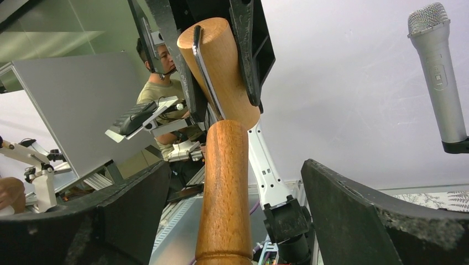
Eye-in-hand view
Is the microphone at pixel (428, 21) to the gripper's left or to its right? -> right
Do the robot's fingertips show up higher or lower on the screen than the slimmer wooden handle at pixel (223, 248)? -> higher
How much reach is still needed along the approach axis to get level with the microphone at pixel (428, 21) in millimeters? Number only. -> 254
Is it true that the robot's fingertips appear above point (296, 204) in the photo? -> yes
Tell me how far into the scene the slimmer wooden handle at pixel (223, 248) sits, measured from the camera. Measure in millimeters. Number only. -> 107
